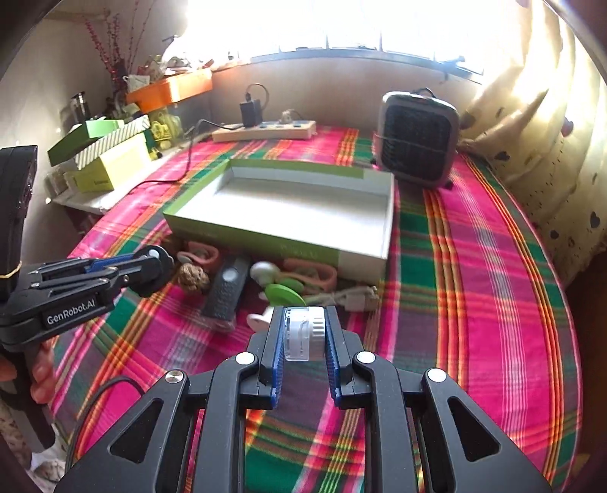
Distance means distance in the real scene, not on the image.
Question: For the log: distance between the spot at (460,134) and the spot at (184,156)? Roughly is fine. Reply in plain English.
Answer: The actual distance between the spot at (460,134) and the spot at (184,156) is close to 66 cm.

Question: Find the distance between the spot at (483,299) and the spot at (155,395). Roughly is fine. Reply in plain English.
Answer: The spot at (155,395) lies at a distance from the spot at (483,299) of about 25 cm.

Question: In three-dimensional space, how far apart are the spot at (354,61) and the spot at (480,229)? Roughly is fine. Reply in plain English.
Answer: From the spot at (354,61) to the spot at (480,229) it is 50 cm.

Question: Find the depth of the spot at (354,61). Roughly is fine. Reply in plain English.
Answer: The range from the camera to the spot at (354,61) is 43 cm.

